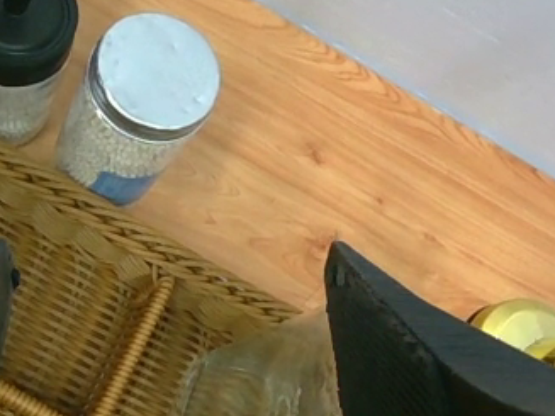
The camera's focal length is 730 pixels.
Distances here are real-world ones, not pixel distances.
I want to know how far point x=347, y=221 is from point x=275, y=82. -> 10.9cm
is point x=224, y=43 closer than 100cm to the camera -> Yes
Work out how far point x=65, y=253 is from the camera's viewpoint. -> 40.8cm
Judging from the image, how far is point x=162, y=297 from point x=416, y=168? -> 24.5cm
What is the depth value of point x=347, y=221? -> 50.5cm
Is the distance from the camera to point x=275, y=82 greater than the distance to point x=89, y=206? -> Yes
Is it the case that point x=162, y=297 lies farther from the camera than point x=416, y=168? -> No
